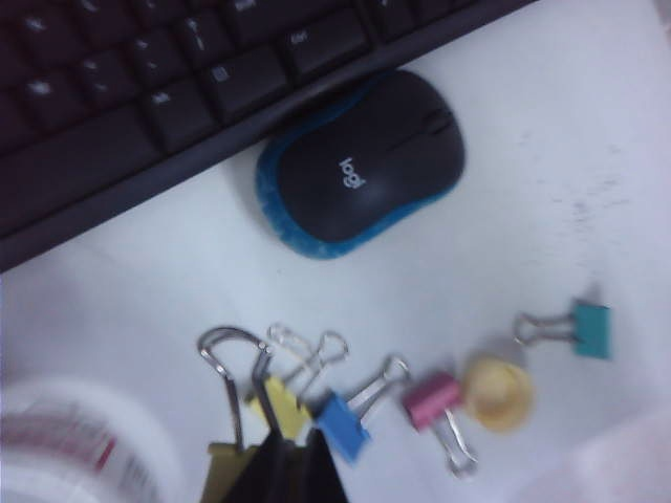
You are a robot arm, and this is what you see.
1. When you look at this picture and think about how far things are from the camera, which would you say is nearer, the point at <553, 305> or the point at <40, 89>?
The point at <40, 89>
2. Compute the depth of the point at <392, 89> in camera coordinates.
7.5 inches
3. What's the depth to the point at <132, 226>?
7.5 inches
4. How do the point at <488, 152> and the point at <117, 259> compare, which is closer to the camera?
The point at <117, 259>
